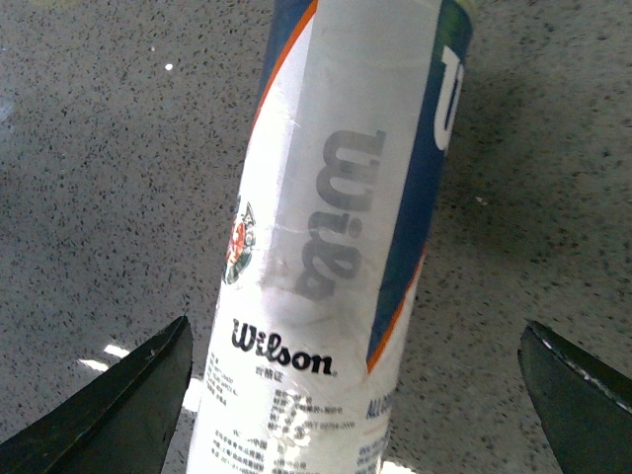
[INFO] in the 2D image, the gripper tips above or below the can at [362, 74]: below
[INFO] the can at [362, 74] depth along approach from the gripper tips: 2.7 centimeters
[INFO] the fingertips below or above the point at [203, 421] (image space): above
